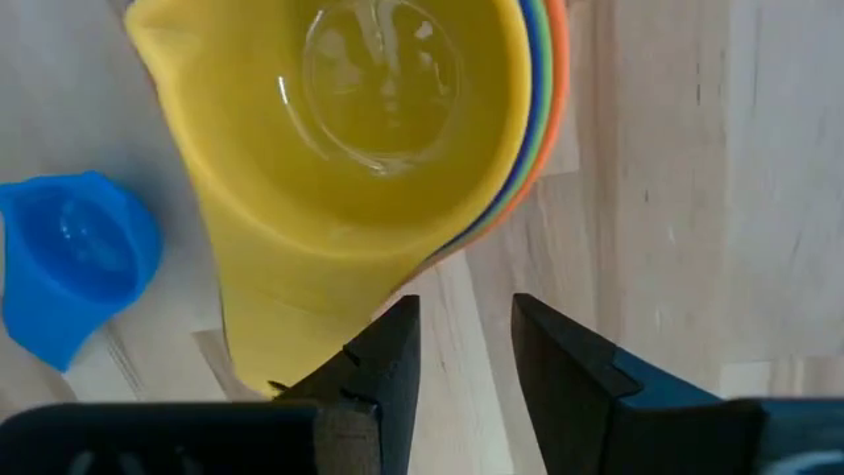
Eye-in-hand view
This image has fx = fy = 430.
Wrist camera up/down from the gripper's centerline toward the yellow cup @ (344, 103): up
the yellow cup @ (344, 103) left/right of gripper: left
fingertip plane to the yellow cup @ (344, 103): 3.7 cm
